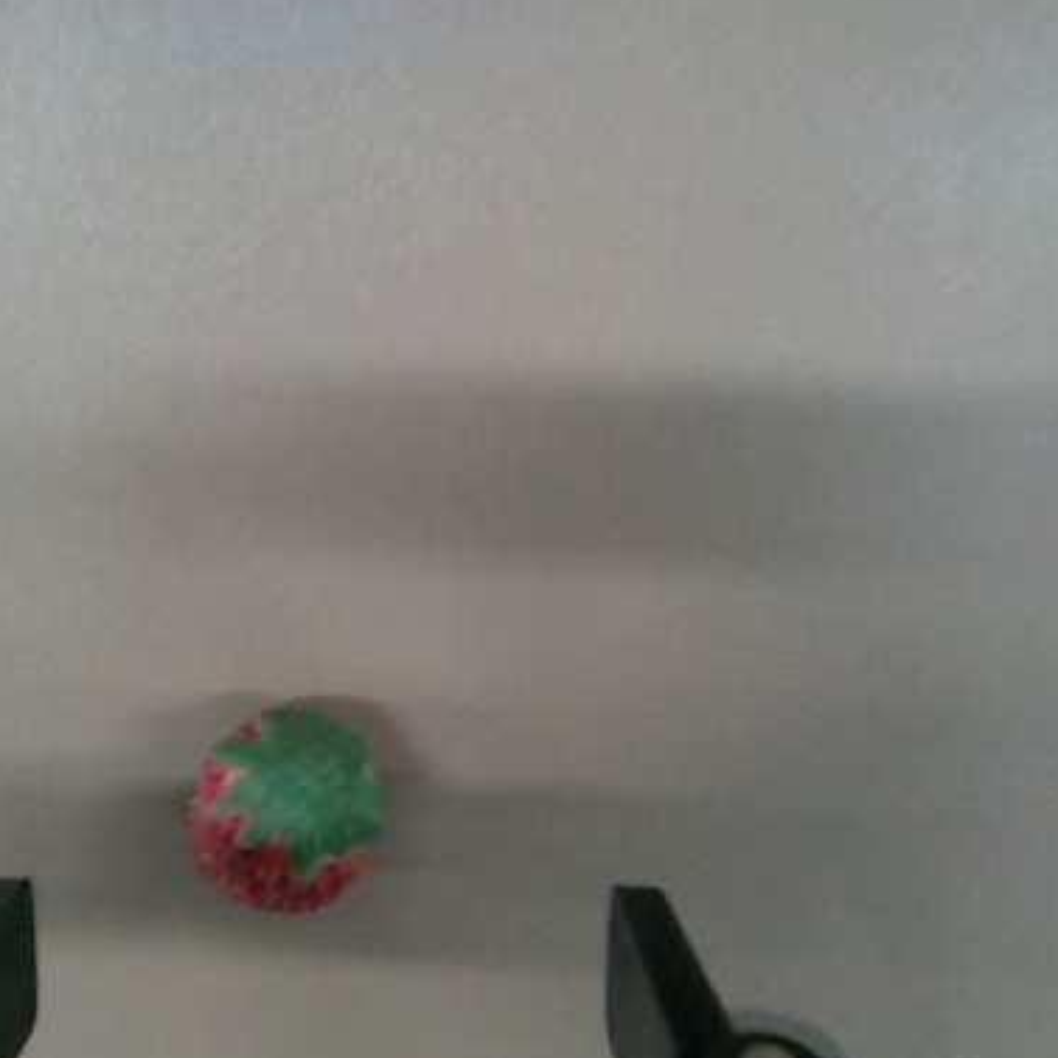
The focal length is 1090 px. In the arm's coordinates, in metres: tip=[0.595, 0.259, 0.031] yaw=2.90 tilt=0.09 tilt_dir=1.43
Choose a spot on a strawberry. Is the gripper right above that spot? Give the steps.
Strawberry: pixel (287, 812)
Going straight down, the gripper lands at: (334, 880)
Offset right in the picture: about -0.007 m
Offset up in the picture: about 0.013 m
Picture right, in the arm's axes = (cos(yaw), sin(yaw)) = (cos(2.90), sin(2.90)) = (-0.971, 0.239)
Picture up, in the arm's axes = (-sin(yaw), cos(yaw)) = (-0.239, -0.971)
Move = offset right * picture right + offset up * picture up = -0.007 * (-0.971, 0.239) + 0.013 * (-0.239, -0.971) = (0.004, -0.014) m
New position = tip + move = (0.595, 0.259) + (0.004, -0.014) = (0.599, 0.245) m
Distance to move = sqrt(0.004^2 + (-0.014)^2) = 0.015 m
Lined up (within 0.02 m)? 0.015 < 0.02, so yes
